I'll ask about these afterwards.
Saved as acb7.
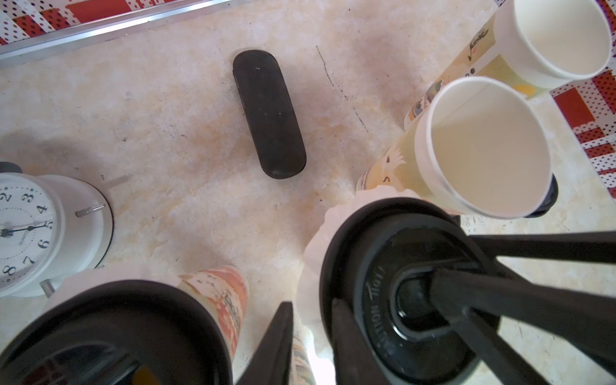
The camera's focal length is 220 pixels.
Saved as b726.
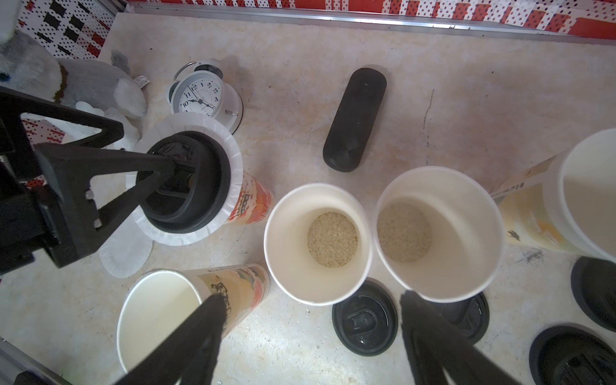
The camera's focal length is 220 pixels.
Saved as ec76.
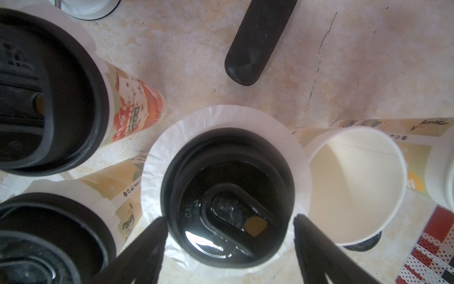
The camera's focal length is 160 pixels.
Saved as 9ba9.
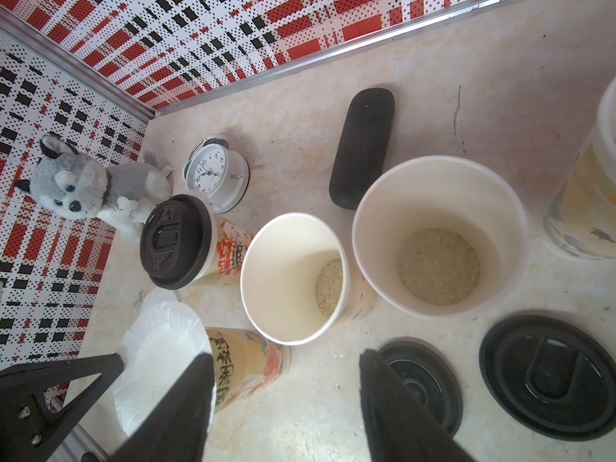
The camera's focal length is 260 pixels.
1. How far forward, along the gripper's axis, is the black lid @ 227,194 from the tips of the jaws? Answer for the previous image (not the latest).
About 0.007 m
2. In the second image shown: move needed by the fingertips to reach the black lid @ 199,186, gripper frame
Left: 0.094 m, up: 0.010 m, forward: 0.099 m
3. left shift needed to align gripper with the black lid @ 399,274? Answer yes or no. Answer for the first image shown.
No
